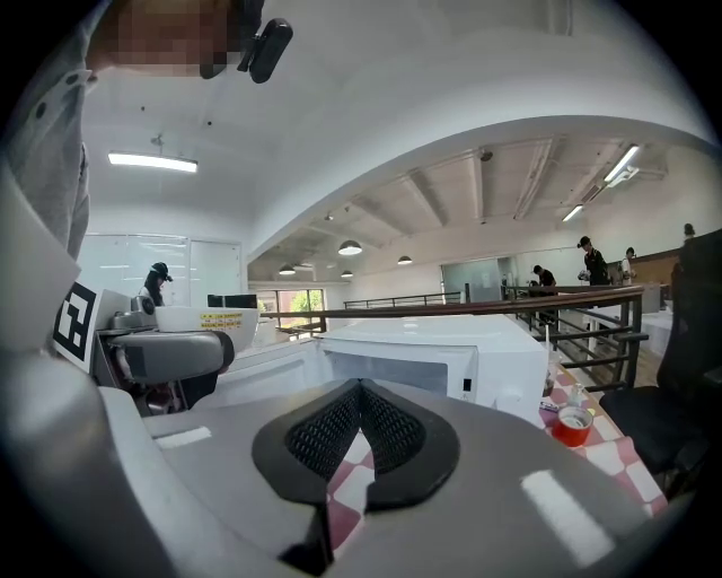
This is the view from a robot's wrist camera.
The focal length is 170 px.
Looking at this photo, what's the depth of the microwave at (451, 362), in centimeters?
The range from the camera to the microwave at (451, 362) is 23.8 centimeters.
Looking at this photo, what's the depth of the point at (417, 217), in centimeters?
The range from the camera to the point at (417, 217) is 484.3 centimeters.
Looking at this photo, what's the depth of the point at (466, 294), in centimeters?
The range from the camera to the point at (466, 294) is 462.6 centimeters.
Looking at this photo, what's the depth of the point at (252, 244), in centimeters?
The range from the camera to the point at (252, 244) is 290.5 centimeters.
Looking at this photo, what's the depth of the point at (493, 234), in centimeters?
The range from the camera to the point at (493, 234) is 415.6 centimeters.
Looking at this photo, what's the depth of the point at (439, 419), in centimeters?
The range from the camera to the point at (439, 419) is 6.0 centimeters.
